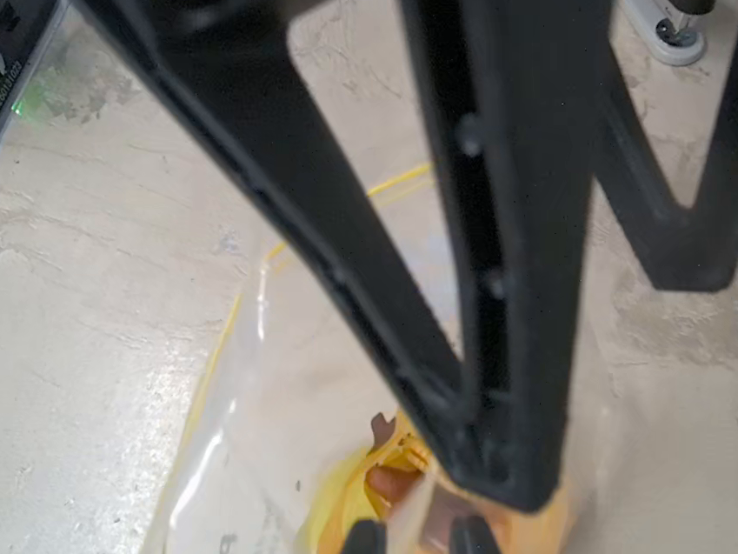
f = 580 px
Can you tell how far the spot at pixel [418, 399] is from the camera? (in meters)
0.090 meters

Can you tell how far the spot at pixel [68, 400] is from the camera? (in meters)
0.339 meters

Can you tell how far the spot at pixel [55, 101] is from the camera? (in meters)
0.435 meters

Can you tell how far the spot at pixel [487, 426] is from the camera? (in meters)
0.084 meters

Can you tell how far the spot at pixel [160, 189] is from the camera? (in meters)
0.391 meters

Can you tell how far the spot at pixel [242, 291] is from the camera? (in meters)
0.352 meters

